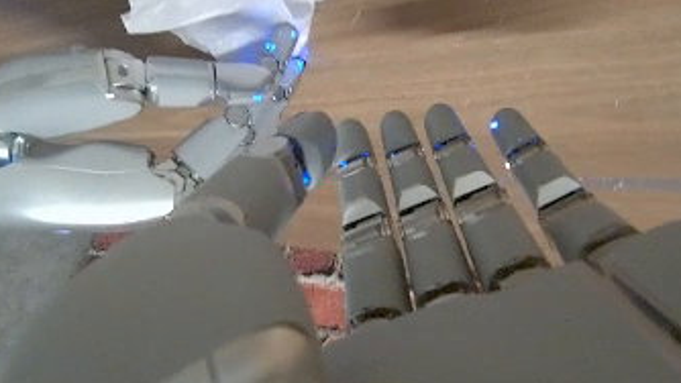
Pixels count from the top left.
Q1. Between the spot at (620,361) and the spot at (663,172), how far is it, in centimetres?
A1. Roughly 27.3 cm.

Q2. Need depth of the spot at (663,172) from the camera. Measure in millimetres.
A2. Roughly 268 mm.

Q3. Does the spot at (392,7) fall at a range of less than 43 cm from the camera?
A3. Yes.

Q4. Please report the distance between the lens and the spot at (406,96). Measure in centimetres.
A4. Roughly 27.3 cm.

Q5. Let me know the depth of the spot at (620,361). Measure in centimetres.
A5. Roughly 5.4 cm.

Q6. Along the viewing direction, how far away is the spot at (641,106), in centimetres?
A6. Roughly 22.3 cm.

